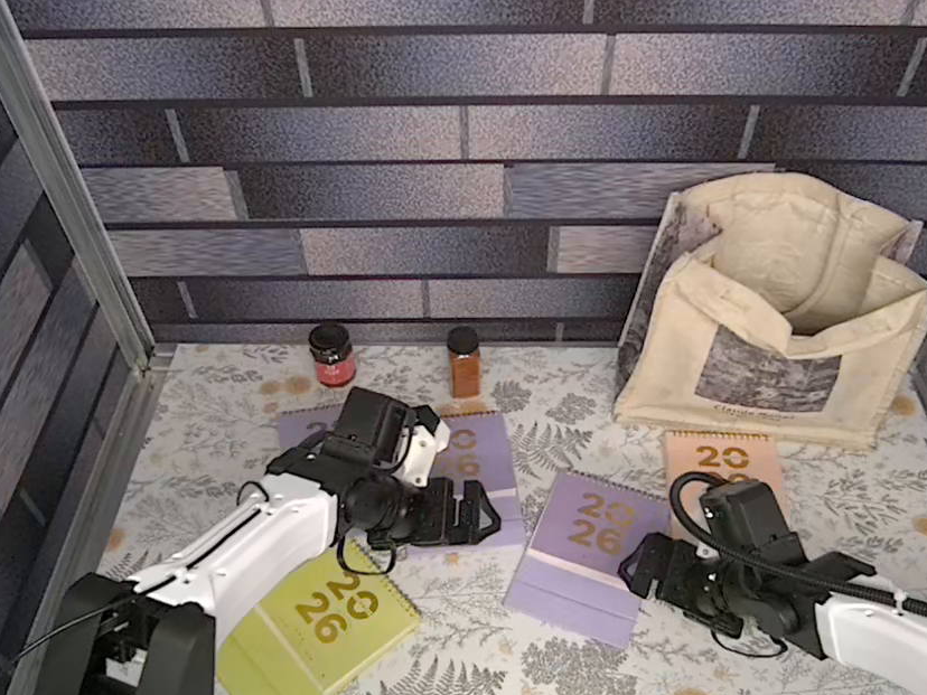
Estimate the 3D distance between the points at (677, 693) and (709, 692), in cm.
3.5
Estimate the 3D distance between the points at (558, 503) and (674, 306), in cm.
28.7
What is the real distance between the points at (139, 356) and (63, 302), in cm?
19.9
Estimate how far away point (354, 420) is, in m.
0.74
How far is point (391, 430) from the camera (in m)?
0.76
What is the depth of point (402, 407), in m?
0.76
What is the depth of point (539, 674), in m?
0.91
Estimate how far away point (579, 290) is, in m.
1.21
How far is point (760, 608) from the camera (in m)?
0.67
